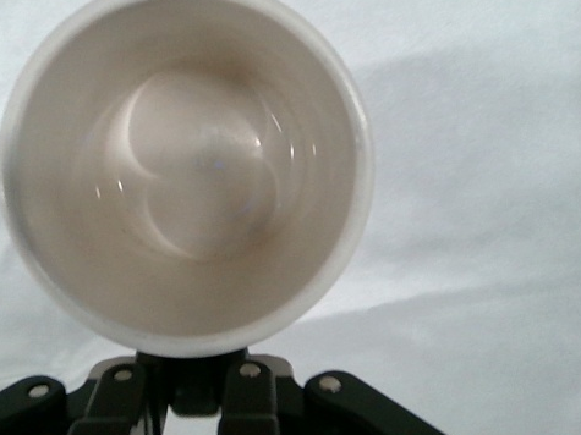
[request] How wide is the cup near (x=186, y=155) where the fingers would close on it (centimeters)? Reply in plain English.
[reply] Best guess: 10.4 centimeters.
